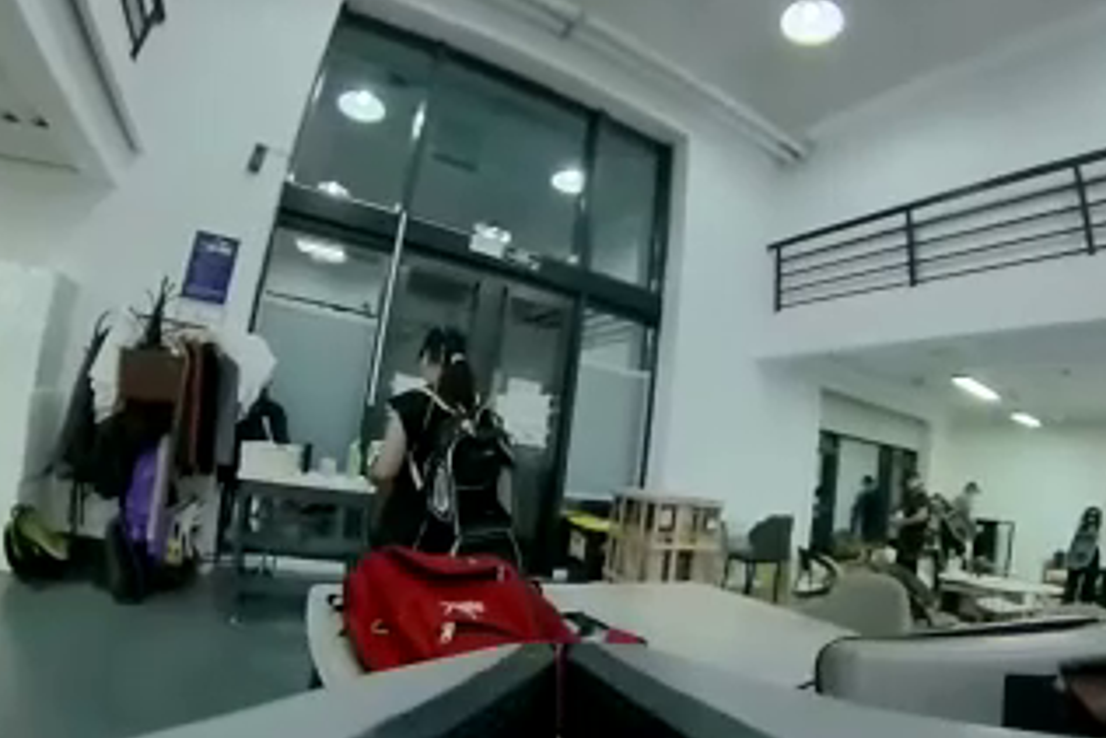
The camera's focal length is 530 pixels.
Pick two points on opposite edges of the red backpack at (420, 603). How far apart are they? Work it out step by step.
True span ≈ 33.0 cm
Opposite edges: (342, 616), (536, 586)
Apparent span = √((536 - 342)² + (616 - 586)²) = 196 px
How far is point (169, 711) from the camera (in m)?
1.426
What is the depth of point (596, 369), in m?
4.572
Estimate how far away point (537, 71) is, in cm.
414.7
